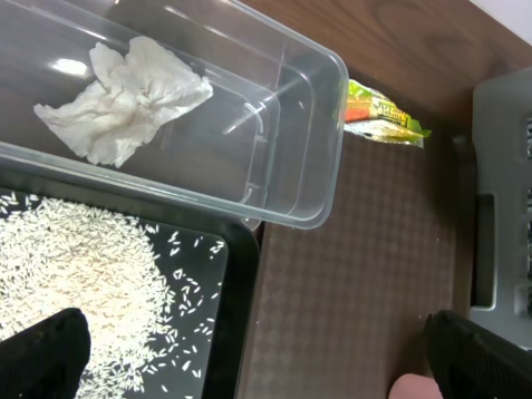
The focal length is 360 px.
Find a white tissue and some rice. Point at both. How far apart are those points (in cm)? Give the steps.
White tissue: pixel (146, 89), depth: about 27.2 cm
Rice: pixel (59, 255), depth: about 26.0 cm
Difference in the image plane: about 13.7 cm
Depth difference = 27.2 - 26.0 = 1.2 cm
Straight-line distance = sqrt(difference in the image plane^2 + depth difference^2) = sqrt(13.7^2 + 1.2^2) = 13.8 cm
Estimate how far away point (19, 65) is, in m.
0.26
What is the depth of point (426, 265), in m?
0.44
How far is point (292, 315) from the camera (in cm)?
34.6
